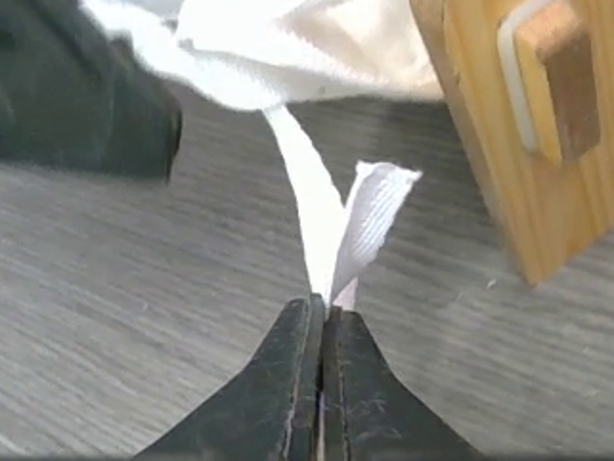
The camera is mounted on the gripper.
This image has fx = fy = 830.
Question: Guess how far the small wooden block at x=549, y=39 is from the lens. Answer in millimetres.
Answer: 129mm.

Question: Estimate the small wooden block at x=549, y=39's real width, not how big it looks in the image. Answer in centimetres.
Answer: 1.1cm.

